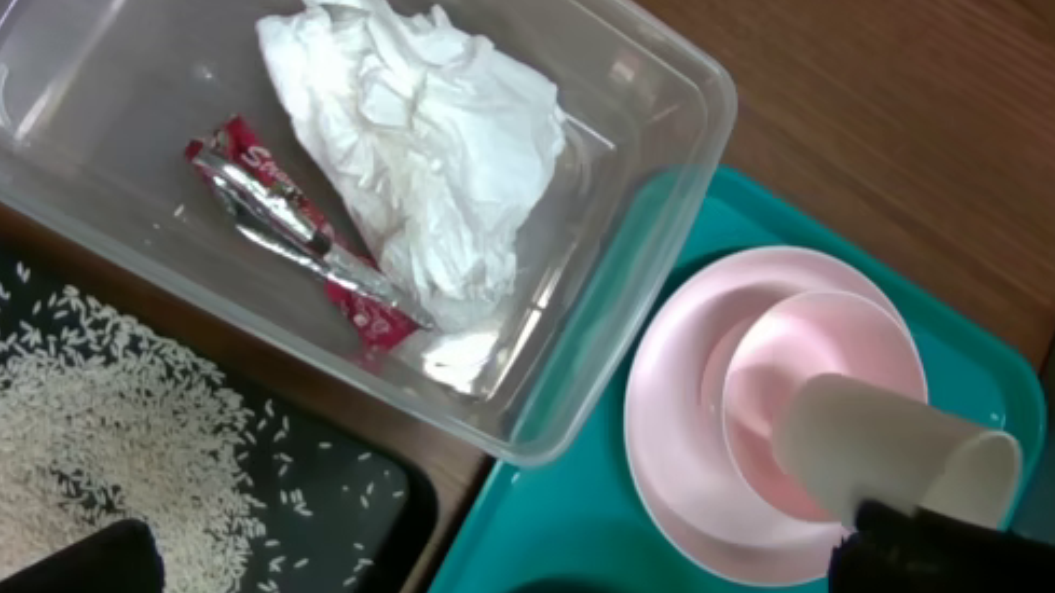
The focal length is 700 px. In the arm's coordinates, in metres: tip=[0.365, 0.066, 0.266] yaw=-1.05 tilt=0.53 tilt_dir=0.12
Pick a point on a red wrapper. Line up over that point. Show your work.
Red wrapper: at (382, 324)
Spot straight below the gripper: (394, 412)
Error right in the picture ≈ 0.000 m
Error up in the picture ≈ 0.034 m
Picture right, in the arm's axes = (cos(yaw), sin(yaw)) = (cos(-1.05), sin(-1.05)) = (0.498, -0.867)
Picture up, in the arm's axes = (-sin(yaw), cos(yaw)) = (0.867, 0.498)
Move = error right × picture right + error up × picture up = 0.000 × (0.498, -0.867) + 0.034 × (0.867, 0.498) = (0.029, 0.017) m
New position = tip + move = (0.365, 0.066) + (0.029, 0.017) = (0.394, 0.083) m
Distance to move = √(0.029² + 0.017²) = 0.034 m
Lined up before moving (within 0.02 m)? 0.034 ≥ 0.02, so no
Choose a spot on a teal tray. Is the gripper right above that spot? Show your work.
Teal tray: at (562, 544)
Spot straight below the gripper: (394, 412)
Error right in the picture ≈ 0.099 m
Error up in the picture ≈ -0.083 m
Picture right, in the arm's axes = (cos(yaw), sin(yaw)) = (cos(-1.05), sin(-1.05)) = (0.498, -0.867)
Picture up, in the arm's axes = (-sin(yaw), cos(yaw)) = (0.867, 0.498)
Move = error right × picture right + error up × picture up = 0.099 × (0.498, -0.867) + (-0.083) × (0.867, 0.498) = (-0.023, -0.127) m
New position = tip + move = (0.365, 0.066) + (-0.023, -0.127) = (0.342, -0.061) m
Distance to move = √((-0.023)² + (-0.127)²) = 0.129 m
Lined up (within 0.02 m)? 0.129 ≥ 0.02, so no
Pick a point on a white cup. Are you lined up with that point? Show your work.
White cup: at (868, 447)
Spot straight below the gripper: (394, 412)
Error right in the picture ≈ 0.209 m
Error up in the picture ≈ -0.018 m
Picture right, in the arm's axes = (cos(yaw), sin(yaw)) = (cos(-1.05), sin(-1.05)) = (0.498, -0.867)
Picture up, in the arm's axes = (-sin(yaw), cos(yaw)) = (0.867, 0.498)
Move = error right × picture right + error up × picture up = 0.209 × (0.498, -0.867) + (-0.018) × (0.867, 0.498) = (0.088, -0.190) m
New position = tip + move = (0.365, 0.066) + (0.088, -0.190) = (0.453, -0.124) m
Distance to move = √(0.088² + (-0.190)²) = 0.209 m
Lined up (within 0.02 m)? 0.209 ≥ 0.02, so no
